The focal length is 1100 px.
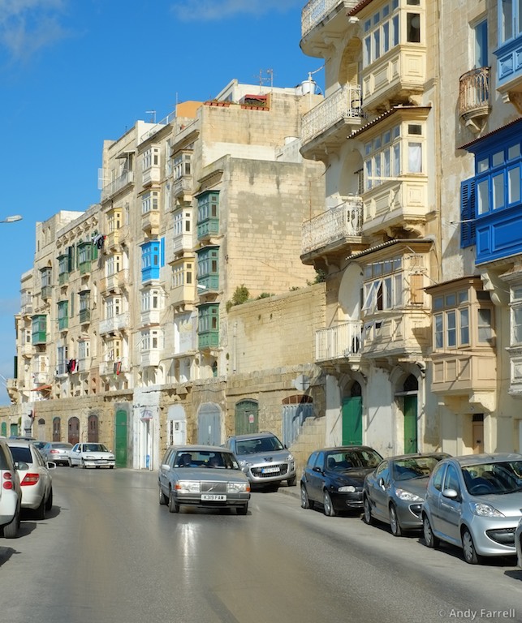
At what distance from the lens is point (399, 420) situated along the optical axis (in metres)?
31.5

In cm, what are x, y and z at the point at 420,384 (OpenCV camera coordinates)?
(437, 198, 2998)

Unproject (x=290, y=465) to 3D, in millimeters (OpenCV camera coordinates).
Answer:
(916, 4821, 34406)

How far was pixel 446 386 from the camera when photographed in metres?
26.7

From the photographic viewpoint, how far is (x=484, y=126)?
87.2 feet

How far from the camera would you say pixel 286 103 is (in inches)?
2277

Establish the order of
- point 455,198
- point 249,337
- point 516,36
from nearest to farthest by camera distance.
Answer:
point 516,36 < point 455,198 < point 249,337

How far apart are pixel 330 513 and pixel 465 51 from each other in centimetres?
1216

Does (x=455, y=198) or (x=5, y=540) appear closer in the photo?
(x=5, y=540)

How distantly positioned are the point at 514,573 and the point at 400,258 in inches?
647

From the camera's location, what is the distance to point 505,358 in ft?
83.3

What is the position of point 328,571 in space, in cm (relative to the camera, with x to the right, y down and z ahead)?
(86, 334, 1409)

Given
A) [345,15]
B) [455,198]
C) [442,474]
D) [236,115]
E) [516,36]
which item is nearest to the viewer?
[442,474]

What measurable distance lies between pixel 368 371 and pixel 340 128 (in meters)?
7.77

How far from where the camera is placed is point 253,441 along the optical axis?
35.4 m

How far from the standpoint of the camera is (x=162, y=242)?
61.1 meters

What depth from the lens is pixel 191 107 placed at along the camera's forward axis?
6444cm

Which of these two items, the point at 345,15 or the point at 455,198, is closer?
the point at 455,198

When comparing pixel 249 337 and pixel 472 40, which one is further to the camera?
pixel 249 337

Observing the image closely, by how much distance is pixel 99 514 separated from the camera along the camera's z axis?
23.8m

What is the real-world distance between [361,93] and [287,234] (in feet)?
65.4

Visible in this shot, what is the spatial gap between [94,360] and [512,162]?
53560mm

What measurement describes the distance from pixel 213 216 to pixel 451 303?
2772 cm
